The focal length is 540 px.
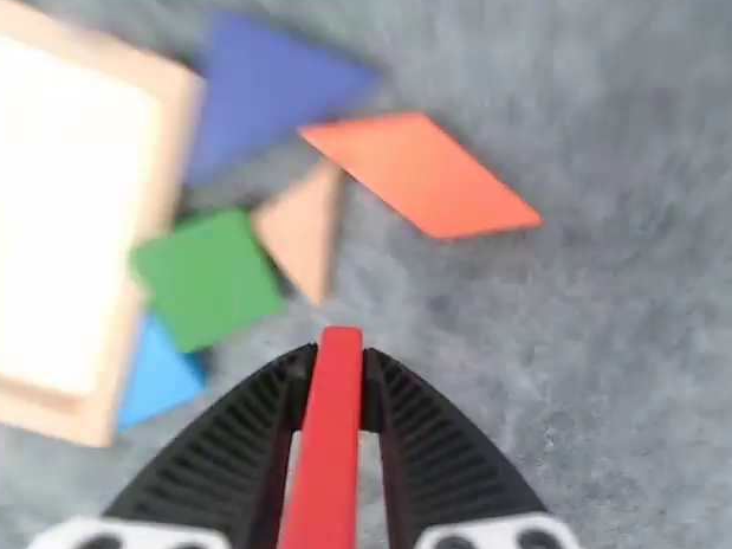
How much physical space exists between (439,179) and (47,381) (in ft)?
0.485

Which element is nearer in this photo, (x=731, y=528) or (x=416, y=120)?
(x=416, y=120)

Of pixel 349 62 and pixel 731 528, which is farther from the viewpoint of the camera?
pixel 731 528

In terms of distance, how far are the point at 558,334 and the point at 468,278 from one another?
0.039 m

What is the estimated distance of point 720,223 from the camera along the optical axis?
0.614 feet

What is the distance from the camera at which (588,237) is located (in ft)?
0.610

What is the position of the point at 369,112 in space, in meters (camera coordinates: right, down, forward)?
(0.001, -0.051, 0.171)

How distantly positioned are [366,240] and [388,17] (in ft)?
0.228

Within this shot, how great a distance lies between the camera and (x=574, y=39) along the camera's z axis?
169 millimetres

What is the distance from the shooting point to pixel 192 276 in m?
0.170

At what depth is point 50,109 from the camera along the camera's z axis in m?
0.160

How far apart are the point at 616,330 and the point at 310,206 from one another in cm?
11.8

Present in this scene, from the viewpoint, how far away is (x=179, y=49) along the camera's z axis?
16.1 centimetres

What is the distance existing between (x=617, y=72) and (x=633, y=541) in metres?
0.179

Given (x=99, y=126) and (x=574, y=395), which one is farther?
(x=574, y=395)

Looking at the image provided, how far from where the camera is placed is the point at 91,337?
18.0cm

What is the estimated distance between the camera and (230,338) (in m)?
0.187

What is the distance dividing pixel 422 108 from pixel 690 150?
0.297ft

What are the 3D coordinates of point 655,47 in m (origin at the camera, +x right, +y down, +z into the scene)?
(0.092, -0.072, 0.171)

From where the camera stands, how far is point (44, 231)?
171 mm

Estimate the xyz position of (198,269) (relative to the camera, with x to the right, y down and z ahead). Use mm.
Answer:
(-53, -2, 170)
